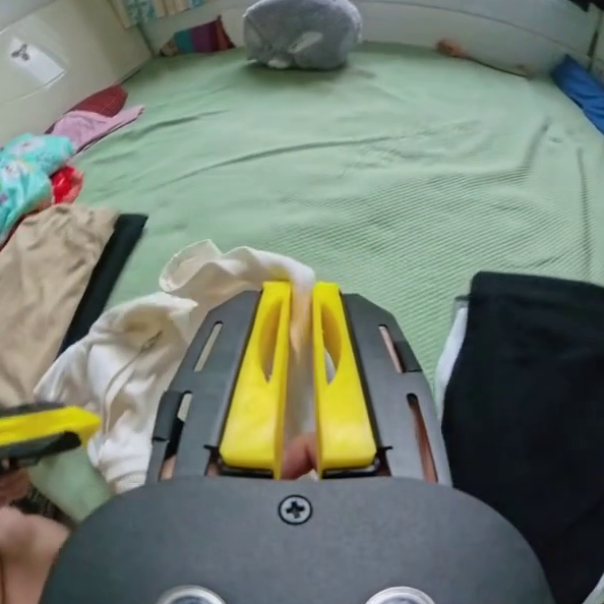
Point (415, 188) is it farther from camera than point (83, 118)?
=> No.
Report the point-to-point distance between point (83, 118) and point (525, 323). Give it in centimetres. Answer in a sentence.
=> Taking depth into account, point (83, 118) and point (525, 323) are 155 cm apart.
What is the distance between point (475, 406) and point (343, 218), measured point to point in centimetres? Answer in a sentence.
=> distance from point (475, 406) to point (343, 218) is roughly 36 cm
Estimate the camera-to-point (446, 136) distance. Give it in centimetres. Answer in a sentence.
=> Point (446, 136) is at a depth of 60 cm.
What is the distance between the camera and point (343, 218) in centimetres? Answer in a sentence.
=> Measured from the camera, point (343, 218) is 49 cm away.
